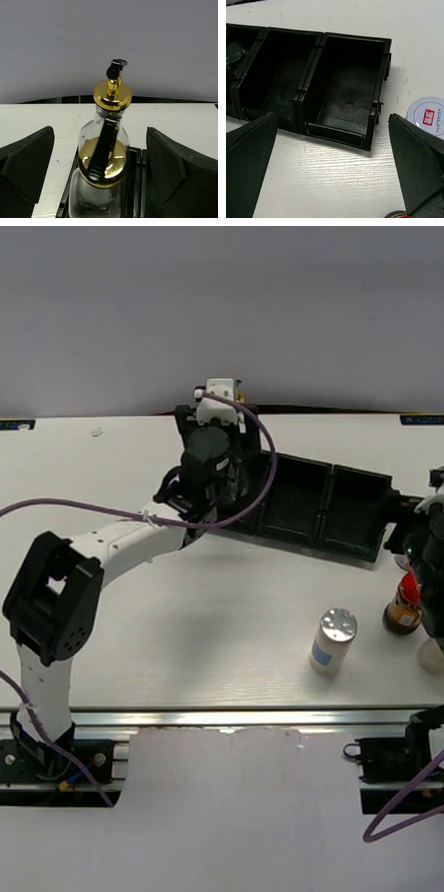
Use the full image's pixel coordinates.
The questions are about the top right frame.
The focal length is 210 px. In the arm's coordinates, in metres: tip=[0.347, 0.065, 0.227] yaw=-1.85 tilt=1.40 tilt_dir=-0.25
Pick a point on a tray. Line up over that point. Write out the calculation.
Tray: at (347, 134)
Where the gripper would land: (360, 169)
Gap right in the image ≈ -0.016 m
Gap up in the image ≈ 0.045 m
Image right, in the arm's axes = (cos(yaw), sin(yaw)) = (cos(-1.85), sin(-1.85)) = (-0.276, -0.961)
Image up, in the arm's axes = (-sin(yaw), cos(yaw)) = (0.961, -0.276)
Move = gap right * image right + gap up * image up = -0.016 * (-0.276, -0.961) + 0.045 * (0.961, -0.276) = (0.048, 0.003) m
Target = tip + move = (0.347, 0.065) + (0.048, 0.003) = (0.395, 0.068) m
Length of the move = sqrt(0.048^2 + 0.003^2) = 0.048 m
Already lined up (within 0.02 m)? 0.048 >= 0.02, so no
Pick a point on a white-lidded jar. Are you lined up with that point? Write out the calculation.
White-lidded jar: at (432, 117)
Where the gripper would land: (360, 169)
Gap right in the image ≈ 0.099 m
Gap up in the image ≈ 0.042 m
Image right, in the arm's axes = (cos(yaw), sin(yaw)) = (cos(-1.85), sin(-1.85)) = (-0.276, -0.961)
Image up, in the arm's axes = (-sin(yaw), cos(yaw)) = (0.961, -0.276)
Move = gap right * image right + gap up * image up = 0.099 * (-0.276, -0.961) + 0.042 * (0.961, -0.276) = (0.013, -0.107) m
Target = tip + move = (0.347, 0.065) + (0.013, -0.107) = (0.360, -0.042) m
Length of the move = sqrt(0.013^2 + (-0.107)^2) = 0.108 m
Lined up (within 0.02 m)? 0.108 >= 0.02, so no
